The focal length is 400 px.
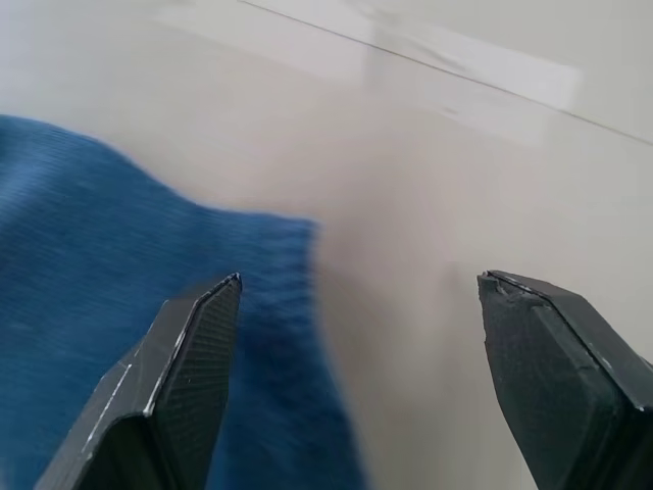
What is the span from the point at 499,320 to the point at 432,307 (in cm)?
2.8

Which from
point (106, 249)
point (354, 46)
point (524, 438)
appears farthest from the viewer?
point (354, 46)

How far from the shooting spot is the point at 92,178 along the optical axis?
11.5 centimetres

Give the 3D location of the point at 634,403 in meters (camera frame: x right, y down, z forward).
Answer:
(0.043, 0.022, 0.055)

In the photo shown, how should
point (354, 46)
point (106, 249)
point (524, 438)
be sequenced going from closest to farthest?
point (524, 438) → point (106, 249) → point (354, 46)

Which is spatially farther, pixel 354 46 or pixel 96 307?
pixel 354 46

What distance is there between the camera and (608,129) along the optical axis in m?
0.167

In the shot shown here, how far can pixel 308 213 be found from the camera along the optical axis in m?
0.132

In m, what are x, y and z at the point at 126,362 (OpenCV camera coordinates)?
(-0.031, 0.019, 0.064)

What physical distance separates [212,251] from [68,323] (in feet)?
0.126

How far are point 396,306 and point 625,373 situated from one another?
6.1cm

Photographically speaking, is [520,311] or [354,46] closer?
[520,311]

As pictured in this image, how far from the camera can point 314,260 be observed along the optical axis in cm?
12.2

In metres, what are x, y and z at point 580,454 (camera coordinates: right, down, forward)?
(0.039, 0.032, 0.061)

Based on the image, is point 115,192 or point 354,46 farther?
point 354,46

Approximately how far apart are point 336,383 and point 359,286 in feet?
0.098

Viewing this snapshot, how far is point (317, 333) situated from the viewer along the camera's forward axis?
0.107 metres

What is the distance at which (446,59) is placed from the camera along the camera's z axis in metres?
0.189

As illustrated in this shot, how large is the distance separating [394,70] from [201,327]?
0.155 m

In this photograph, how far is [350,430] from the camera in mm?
93

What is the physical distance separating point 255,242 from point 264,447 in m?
0.052

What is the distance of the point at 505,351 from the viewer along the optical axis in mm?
84

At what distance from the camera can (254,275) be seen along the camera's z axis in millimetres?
109
